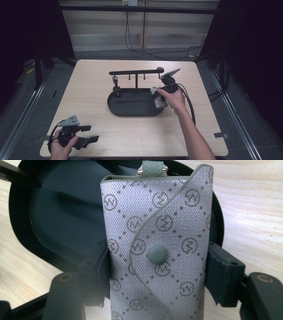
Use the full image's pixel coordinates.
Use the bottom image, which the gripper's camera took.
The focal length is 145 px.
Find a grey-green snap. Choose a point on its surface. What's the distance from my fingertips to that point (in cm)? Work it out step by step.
Where the fingertips would meet: pixel (152, 251), depth ~ 11.2 cm
Grey-green snap: pixel (157, 253), depth ~ 7.6 cm
Forward = object depth - fingertip depth = 7.6 - 11.2 = -3.6 cm
Right of the fingertips ~ 0.0 cm
Down from the fingertips ~ -0.1 cm
Distance = sqrt(forward**2 + right**2 + down**2) = sqrt((-3.6)**2 + 0.0**2 + (-0.1)**2) = 3.6 cm
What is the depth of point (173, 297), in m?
0.082
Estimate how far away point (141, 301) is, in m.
0.083
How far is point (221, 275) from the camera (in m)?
0.071
